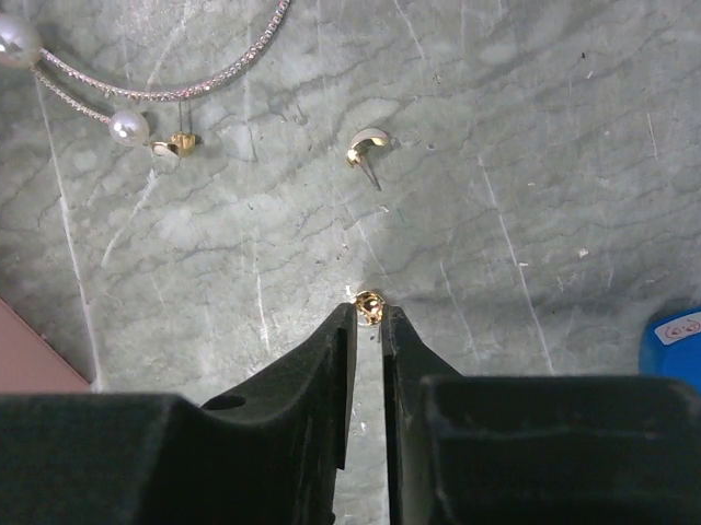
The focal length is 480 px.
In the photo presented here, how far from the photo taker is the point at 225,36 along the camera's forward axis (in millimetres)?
144

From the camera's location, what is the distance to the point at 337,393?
112 millimetres

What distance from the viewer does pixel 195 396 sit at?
0.199 meters

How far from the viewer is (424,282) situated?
0.156 m

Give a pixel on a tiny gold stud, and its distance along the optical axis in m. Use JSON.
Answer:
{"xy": [369, 301], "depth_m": 0.162}

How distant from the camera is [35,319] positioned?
0.206 metres

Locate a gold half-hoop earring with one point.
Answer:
(367, 142)

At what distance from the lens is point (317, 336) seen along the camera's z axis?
12.0cm

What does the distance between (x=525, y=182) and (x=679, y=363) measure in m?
0.067

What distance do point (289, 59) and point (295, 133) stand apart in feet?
0.071

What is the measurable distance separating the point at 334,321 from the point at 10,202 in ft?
0.458

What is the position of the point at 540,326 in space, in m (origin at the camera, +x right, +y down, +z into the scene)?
(0.062, 0.021, 0.151)

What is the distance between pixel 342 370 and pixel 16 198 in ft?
0.479

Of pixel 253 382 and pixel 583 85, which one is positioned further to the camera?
pixel 583 85

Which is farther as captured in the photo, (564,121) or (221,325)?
(221,325)

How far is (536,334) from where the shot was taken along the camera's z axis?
0.500 ft

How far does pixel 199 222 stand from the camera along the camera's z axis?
0.556 feet

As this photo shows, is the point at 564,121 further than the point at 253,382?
Yes

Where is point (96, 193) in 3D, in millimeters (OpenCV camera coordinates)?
(-90, -25, 176)
